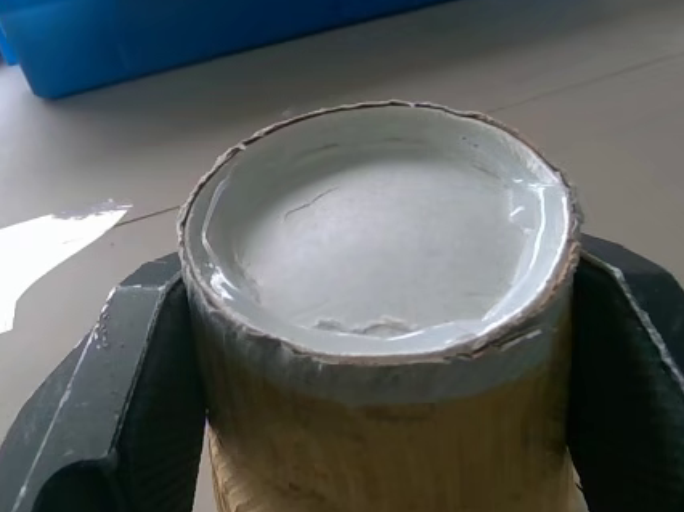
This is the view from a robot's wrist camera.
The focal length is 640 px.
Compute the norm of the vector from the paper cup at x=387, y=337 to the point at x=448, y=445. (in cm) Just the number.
1.4
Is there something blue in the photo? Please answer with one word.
Yes
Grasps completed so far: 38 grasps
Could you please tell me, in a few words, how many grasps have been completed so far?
38 grasps
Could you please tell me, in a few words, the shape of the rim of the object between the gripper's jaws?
Round, like a circle
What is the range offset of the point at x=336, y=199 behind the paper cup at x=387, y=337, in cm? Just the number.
2.2
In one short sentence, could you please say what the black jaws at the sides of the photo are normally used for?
They are normally used for gripping and holding objects.
